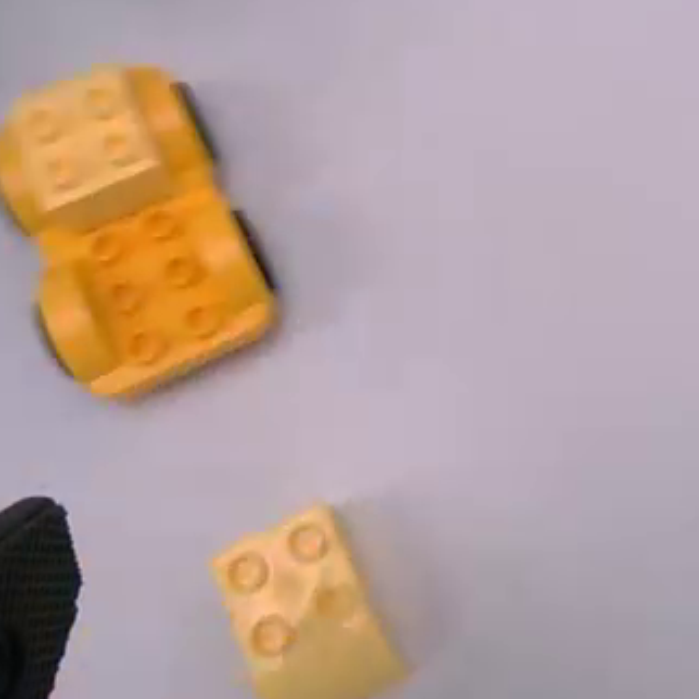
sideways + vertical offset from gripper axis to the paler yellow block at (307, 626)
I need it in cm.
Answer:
left 4.2 cm; down 10.3 cm
